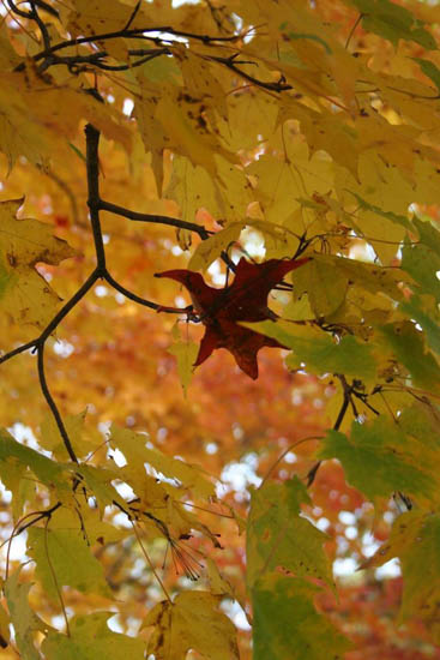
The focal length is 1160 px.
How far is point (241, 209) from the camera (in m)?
0.748
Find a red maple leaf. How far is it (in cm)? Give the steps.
Pixel: (235, 309)
Endpoints: (197, 365), (270, 259)
Size in the image = √((270 − 197)² + (365 − 259)²) = 129 px
True size ≈ 7.0 cm
Depth = focal length × true size / size in the image = 1160 × 7.0 / 129 = 62.9 cm
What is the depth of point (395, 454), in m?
0.550
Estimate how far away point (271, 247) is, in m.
0.725
